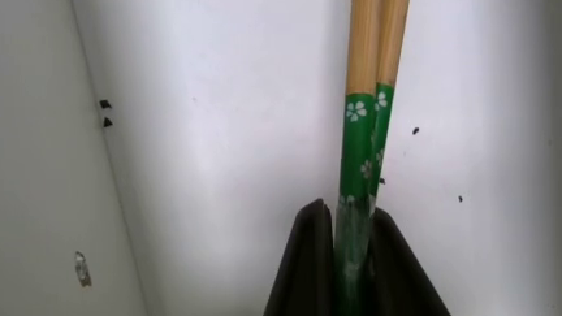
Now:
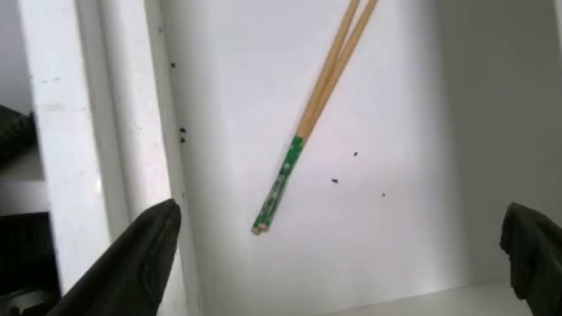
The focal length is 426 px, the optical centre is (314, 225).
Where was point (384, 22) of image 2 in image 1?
out of view
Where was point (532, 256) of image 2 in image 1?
on the gripper
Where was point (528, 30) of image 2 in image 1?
out of view
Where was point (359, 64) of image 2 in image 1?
out of view
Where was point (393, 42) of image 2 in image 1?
out of view
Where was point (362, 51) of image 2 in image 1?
out of view
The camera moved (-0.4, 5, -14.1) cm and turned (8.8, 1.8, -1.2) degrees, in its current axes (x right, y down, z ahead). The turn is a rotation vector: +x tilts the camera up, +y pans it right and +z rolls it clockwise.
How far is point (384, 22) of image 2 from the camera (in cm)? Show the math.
Match in image 1: out of view, so can't triangulate
Estimated depth ≈ 31.3 cm
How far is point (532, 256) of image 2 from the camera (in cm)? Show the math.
Match in image 1: it moves with the camera, so can't triangulate
Estimated depth ≈ 10.5 cm
